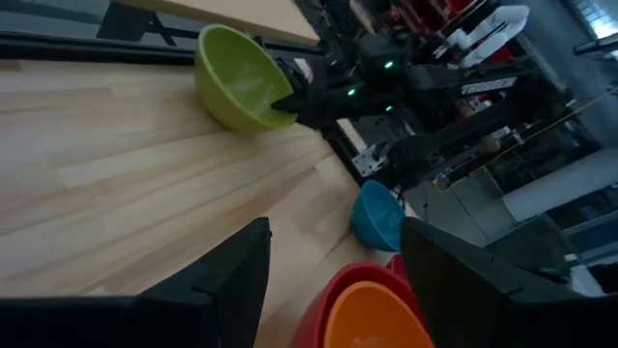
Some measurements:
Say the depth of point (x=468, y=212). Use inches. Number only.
163.0
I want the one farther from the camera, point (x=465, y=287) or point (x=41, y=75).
point (x=41, y=75)
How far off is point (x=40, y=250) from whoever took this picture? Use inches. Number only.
10.1
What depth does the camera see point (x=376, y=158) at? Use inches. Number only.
32.2
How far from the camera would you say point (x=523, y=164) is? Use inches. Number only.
177.6
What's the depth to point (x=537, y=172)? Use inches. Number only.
173.9
